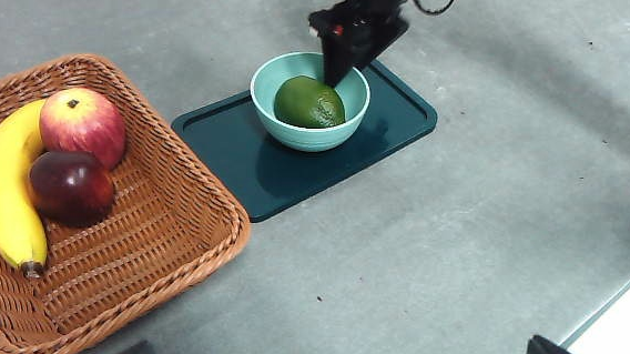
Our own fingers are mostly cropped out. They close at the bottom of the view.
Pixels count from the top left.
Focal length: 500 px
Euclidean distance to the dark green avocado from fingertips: 0.41 m
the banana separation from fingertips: 0.40 m
